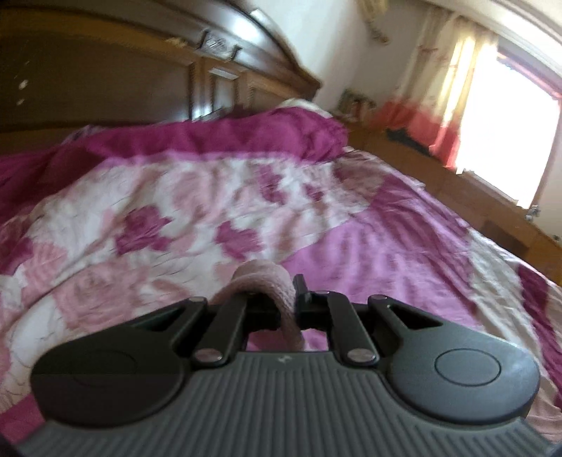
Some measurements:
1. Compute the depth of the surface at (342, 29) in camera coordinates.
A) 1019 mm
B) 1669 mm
B
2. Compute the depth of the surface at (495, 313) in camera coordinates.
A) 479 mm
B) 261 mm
A
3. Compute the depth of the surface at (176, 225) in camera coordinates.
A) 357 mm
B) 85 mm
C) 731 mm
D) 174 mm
A
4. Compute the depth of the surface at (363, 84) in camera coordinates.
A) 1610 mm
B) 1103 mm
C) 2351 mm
C
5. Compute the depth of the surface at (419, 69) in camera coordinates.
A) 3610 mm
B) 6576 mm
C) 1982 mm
C
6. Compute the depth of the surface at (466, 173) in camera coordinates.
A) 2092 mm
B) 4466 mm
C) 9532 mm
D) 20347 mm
A
